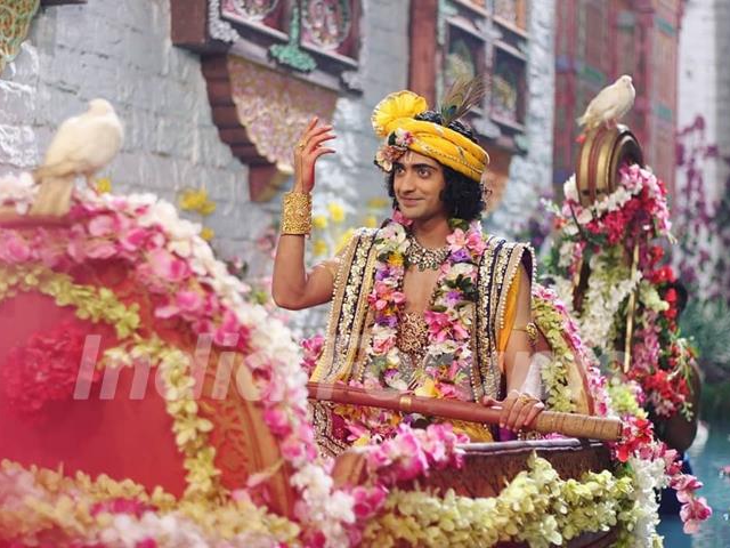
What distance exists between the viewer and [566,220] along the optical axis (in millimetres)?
10370

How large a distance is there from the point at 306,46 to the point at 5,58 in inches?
125

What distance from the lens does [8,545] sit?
4701 mm

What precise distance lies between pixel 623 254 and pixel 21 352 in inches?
227

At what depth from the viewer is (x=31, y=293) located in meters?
4.73

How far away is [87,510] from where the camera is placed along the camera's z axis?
4.65m

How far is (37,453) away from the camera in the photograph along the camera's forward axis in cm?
484

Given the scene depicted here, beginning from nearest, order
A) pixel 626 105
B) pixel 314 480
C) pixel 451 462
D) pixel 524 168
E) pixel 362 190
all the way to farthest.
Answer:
pixel 314 480 → pixel 451 462 → pixel 626 105 → pixel 362 190 → pixel 524 168

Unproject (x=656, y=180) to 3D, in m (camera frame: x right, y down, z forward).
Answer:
(1.17, -0.37, 10.19)

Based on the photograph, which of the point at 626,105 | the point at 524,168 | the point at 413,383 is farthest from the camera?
the point at 524,168

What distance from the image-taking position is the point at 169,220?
15.3 ft

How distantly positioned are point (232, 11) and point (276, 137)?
0.98 meters

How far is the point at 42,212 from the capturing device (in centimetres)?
453

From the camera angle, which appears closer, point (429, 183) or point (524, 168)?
point (429, 183)

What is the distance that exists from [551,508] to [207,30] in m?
4.21

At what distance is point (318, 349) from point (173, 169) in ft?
8.29

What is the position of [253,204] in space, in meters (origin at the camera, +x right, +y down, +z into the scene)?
(-0.50, -0.31, 11.36)

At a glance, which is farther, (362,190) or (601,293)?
(362,190)

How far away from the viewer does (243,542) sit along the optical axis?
4.57 m

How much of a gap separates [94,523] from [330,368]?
2785mm

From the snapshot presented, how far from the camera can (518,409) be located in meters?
6.50

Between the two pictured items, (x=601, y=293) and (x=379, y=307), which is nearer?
(x=379, y=307)

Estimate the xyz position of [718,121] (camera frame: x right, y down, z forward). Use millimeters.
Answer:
(3620, -1562, 26027)
